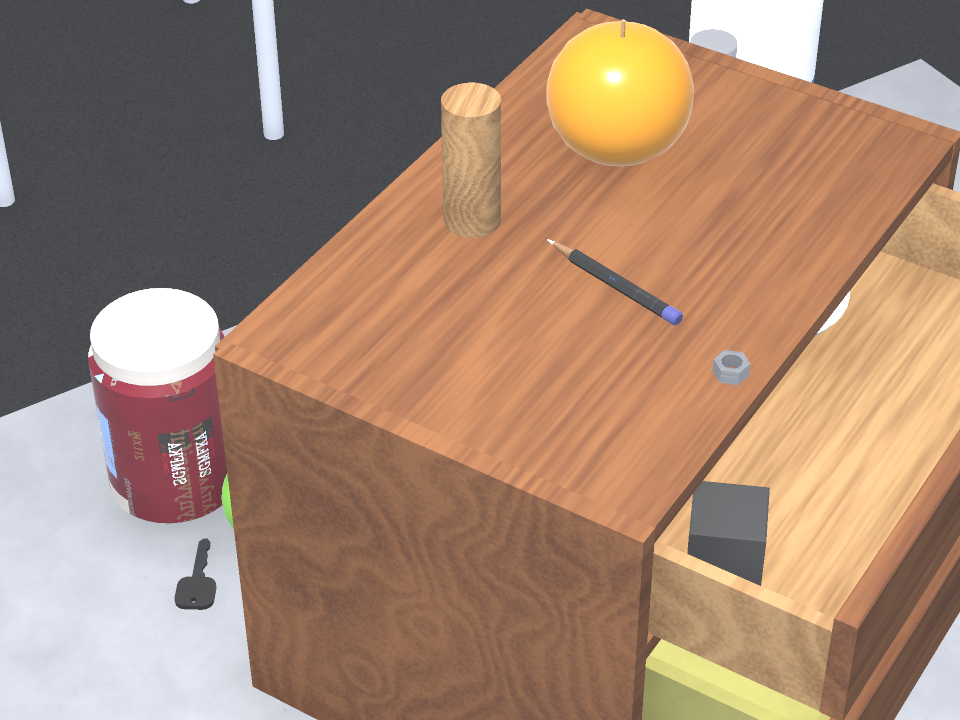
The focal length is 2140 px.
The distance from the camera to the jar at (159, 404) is 129.3cm.
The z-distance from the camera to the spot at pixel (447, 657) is 113.8cm.
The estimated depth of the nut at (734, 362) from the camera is 108.2cm.
